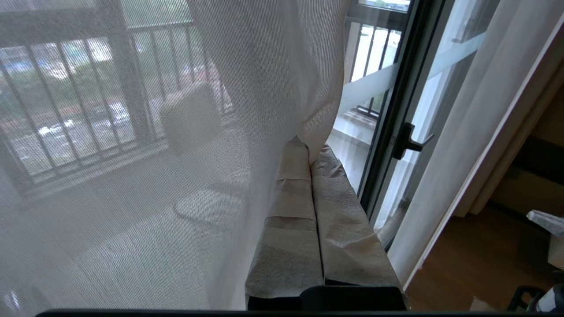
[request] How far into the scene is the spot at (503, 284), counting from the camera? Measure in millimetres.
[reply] Looks like 1750mm.
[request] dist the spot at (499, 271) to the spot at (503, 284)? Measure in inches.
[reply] That's roughly 3.3in.
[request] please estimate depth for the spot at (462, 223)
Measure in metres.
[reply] About 2.068m.
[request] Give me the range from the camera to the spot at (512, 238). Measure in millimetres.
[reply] About 2014mm.
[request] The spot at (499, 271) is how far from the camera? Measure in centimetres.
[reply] I'd say 181.1cm.
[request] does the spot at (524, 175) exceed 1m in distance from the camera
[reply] yes
